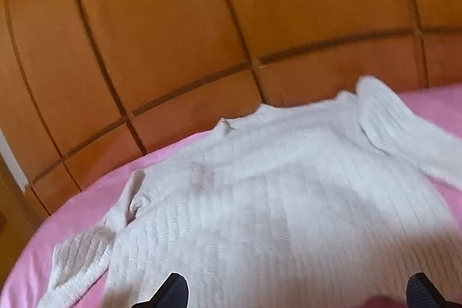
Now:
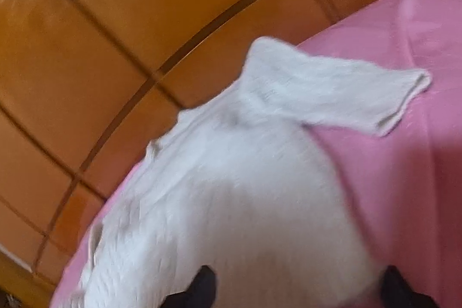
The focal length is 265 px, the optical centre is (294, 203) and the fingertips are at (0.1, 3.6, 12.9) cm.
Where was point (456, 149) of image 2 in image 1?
out of view
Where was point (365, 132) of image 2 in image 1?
out of view
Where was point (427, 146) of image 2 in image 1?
out of view
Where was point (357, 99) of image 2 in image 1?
[460, 169]
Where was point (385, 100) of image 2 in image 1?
out of view
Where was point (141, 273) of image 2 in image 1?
[222, 235]
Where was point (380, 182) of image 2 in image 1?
out of view
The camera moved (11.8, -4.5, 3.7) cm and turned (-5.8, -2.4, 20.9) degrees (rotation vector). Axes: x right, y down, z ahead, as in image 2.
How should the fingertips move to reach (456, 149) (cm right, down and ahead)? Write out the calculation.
Match in image 1: out of view, so can't triangulate
Depth ≈ 14.3 cm
Right of the camera ≈ 10.3 cm
Down from the camera ≈ -3.4 cm
Offset = (right, down, depth) − fingertips = (10.3, -3.4, 14.3) − (0.1, 3.6, 12.9) = (10.2, -7.0, 1.4) cm
Is that point where the fingertips would close? no
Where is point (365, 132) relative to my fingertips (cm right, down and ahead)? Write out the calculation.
Match in image 1: out of view, so can't triangulate
Depth ≈ 19.1 cm
Right of the camera ≈ 5.4 cm
Down from the camera ≈ -5.3 cm
Offset = (right, down, depth) − fingertips = (5.4, -5.3, 19.1) − (0.1, 3.6, 12.9) = (5.3, -8.9, 6.2) cm
Is that point where the fingertips would close? no
